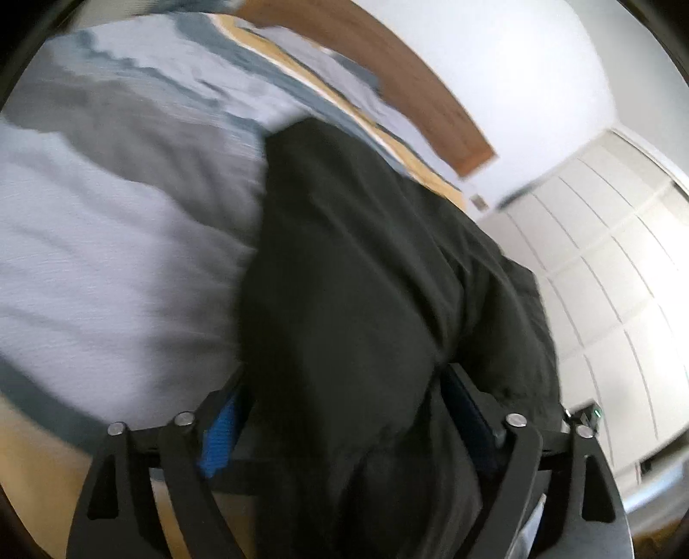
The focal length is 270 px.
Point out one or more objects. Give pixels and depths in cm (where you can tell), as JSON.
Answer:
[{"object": "wooden headboard", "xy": [414, 86], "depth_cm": 112.6}, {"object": "large dark green-black garment", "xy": [366, 267]}]

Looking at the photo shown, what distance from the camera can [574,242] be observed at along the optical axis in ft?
4.077

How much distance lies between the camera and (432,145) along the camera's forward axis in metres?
1.409

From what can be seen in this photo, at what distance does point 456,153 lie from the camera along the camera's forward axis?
1447 millimetres

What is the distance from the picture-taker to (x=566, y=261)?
126.9 centimetres

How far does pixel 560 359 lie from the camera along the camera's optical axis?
44.09 inches

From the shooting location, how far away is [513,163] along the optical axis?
4.898 feet

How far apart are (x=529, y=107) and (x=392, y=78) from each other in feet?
3.185

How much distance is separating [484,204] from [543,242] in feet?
1.906

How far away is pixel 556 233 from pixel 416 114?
1.211 metres

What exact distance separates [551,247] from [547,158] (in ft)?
2.451

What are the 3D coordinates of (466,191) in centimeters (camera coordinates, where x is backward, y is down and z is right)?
(-172.7, -75.4, 86.8)

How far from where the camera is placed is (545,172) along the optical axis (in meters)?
1.499

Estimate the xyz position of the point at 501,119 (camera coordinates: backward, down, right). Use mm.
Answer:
(-1244, -1140, 995)

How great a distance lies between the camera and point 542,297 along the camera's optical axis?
52.77 inches
